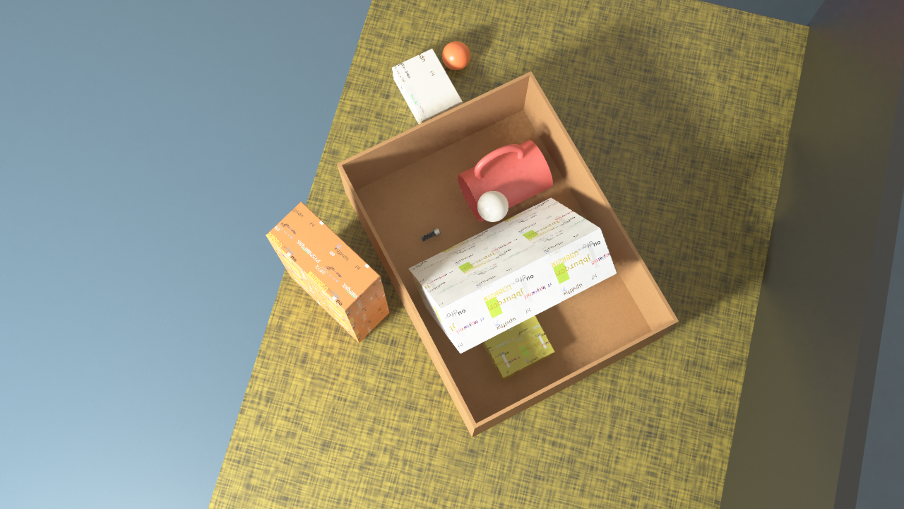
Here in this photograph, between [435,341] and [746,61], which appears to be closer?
[435,341]

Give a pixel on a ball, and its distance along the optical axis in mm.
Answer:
(455, 55), 1484 mm

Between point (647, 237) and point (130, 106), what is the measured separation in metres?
1.414

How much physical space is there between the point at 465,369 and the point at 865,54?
65.6 cm

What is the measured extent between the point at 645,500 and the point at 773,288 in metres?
0.338

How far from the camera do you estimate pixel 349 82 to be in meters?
1.515

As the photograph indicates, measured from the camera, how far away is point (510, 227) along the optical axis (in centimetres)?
138.1

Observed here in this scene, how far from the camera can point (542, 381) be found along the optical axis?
139.1cm

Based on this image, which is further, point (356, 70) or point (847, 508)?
point (356, 70)

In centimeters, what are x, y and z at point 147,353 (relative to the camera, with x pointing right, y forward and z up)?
(-67.0, 219.2, -21.7)

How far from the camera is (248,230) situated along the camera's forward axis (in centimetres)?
226.9

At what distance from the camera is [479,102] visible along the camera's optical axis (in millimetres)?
1387

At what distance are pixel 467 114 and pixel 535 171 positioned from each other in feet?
0.411

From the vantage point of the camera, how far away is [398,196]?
1.463 m

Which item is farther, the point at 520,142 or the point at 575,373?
the point at 520,142

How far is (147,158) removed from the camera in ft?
7.596

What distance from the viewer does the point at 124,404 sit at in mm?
2162

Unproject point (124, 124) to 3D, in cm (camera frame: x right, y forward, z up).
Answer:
(-76.8, 233.8, 30.6)
